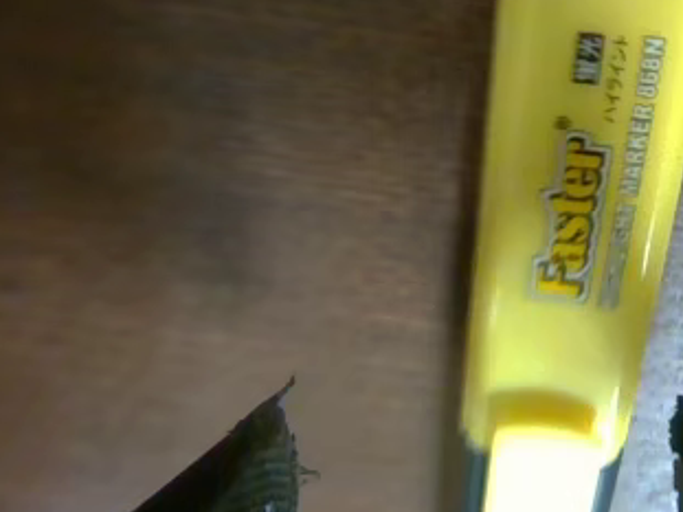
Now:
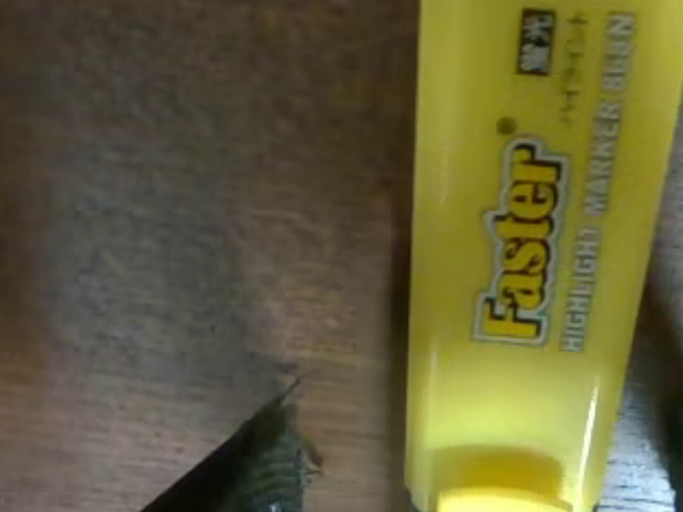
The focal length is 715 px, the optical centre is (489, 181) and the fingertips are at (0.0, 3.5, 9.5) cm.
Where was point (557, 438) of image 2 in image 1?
[592, 385]
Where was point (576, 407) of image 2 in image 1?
[609, 358]
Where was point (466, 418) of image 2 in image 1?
[518, 366]
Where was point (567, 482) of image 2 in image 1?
[600, 423]
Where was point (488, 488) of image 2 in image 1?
[534, 426]
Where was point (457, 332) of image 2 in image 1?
[514, 291]
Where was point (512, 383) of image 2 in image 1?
[557, 336]
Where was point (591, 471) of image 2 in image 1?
[620, 415]
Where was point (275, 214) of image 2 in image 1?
[362, 196]
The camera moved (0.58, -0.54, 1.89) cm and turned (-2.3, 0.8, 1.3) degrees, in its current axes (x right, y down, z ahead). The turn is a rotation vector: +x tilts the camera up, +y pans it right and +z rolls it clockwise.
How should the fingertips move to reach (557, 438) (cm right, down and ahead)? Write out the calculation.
Same point in image 1: (592, 385)
Lens distortion: small
With the camera's turn undone = (592, 385) rotated by (2.3, -0.8, -1.3) degrees = (585, 352)
Disparity in y = 352 - 438 = -86 px
Pixels from centre = 352 - 181 = 171 px
Depth = (focal length · move down - pixels from centre · move ahead) / disparity = (715 · (-0.54) - 171 · 1.89) / (-86) = (-386.1 - 323.19) / (-86) = -709.29 / (-86) = 8.2 cm
Right of the camera = (x - centre x) · depth / focal length = (557 - 489) · 8.2 / 715 = 0.8 cm
Down from the camera = (y - centre y) · depth / focal length = (438 - 181) · 8.2 / 715 = 2.9 cm
Offset = (right, down, depth) - fingertips = (0.8, 2.9, 8.2) - (0.0, 3.5, 9.5) = (0.8, -0.6, -1.3) cm
Between the fingers? yes
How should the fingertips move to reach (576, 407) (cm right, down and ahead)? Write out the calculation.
Same point in image 1: (609, 358)
Lens distortion: small
With the camera's turn undone = (609, 358) rotated by (2.3, -0.8, -1.3) degrees = (601, 325)
Disparity in y = 325 - 407 = -82 px
Pixels from centre = 325 - 181 = 144 px
Depth = (focal length · move down - pixels from centre · move ahead) / disparity = (715 · (-0.54) - 144 · 1.89) / (-82) = (-386.1 - 272.16) / (-82) = -658.26 / (-82) = 8.0 cm
Right of the camera = (x - centre x) · depth / focal length = (576 - 489) · 8.0 / 715 = 1.0 cm
Down from the camera = (y - centre y) · depth / focal length = (407 - 181) · 8.0 / 715 = 2.5 cm
Offset = (right, down, depth) - fingertips = (1.0, 2.5, 8.0) - (0.0, 3.5, 9.5) = (1.0, -1.0, -1.5) cm
Between the fingers? maybe
